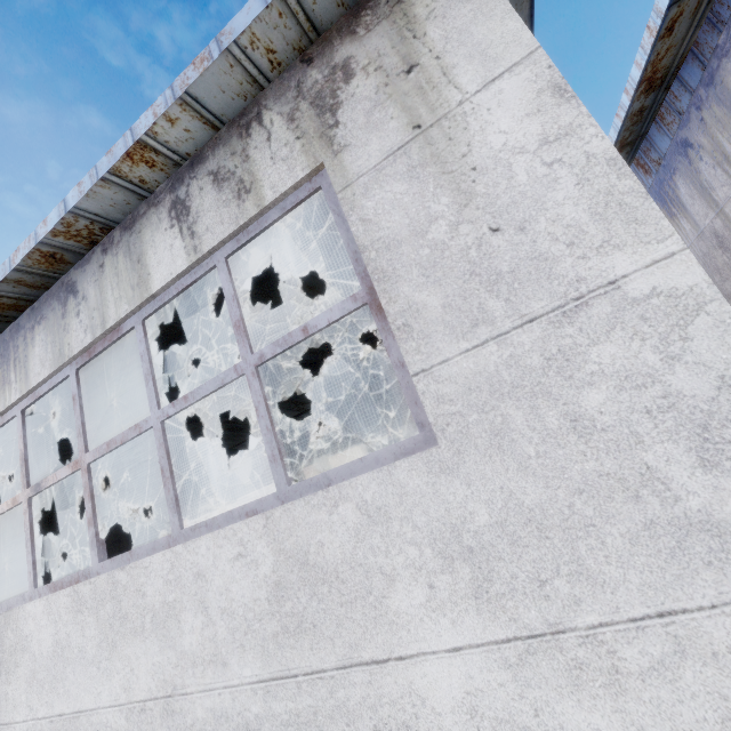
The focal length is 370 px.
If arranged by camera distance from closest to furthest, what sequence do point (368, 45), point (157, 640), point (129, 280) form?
1. point (368, 45)
2. point (157, 640)
3. point (129, 280)

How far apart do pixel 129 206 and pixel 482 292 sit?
3.45 metres

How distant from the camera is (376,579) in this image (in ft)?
6.77

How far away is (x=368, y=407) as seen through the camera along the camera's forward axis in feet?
60.2

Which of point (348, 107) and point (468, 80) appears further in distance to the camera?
point (348, 107)

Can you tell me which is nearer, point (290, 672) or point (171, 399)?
point (290, 672)

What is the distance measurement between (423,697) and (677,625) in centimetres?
124

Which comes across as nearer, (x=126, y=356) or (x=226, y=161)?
(x=226, y=161)

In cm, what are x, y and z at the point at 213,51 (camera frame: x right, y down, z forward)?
(-110, -227, 264)

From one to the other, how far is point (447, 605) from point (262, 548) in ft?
4.04

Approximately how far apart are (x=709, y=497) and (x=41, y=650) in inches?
204

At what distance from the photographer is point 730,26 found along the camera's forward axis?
3.94 metres

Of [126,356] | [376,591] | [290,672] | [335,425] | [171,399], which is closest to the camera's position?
[376,591]

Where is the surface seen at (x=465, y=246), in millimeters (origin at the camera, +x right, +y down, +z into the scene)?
(567, -677, 2072)

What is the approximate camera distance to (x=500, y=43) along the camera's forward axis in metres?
2.13

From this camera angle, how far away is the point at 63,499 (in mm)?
12844

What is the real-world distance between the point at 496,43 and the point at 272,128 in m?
1.66

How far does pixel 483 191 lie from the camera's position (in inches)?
81.3

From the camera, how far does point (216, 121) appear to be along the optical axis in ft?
10.0

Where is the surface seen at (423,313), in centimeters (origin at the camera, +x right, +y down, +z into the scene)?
(34, -30, 213)

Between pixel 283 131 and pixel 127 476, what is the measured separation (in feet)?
54.3

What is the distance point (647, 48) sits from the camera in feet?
14.2

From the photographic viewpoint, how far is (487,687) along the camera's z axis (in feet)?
5.78
